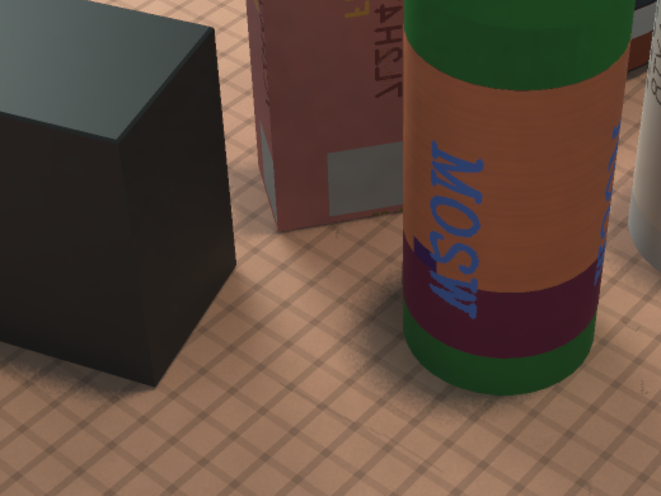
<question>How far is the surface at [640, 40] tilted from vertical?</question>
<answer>0 deg</answer>
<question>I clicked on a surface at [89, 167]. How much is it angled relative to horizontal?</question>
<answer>90 deg</answer>
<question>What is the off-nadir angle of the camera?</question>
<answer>48 deg</answer>
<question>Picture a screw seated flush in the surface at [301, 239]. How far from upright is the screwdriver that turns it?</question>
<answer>0 deg</answer>
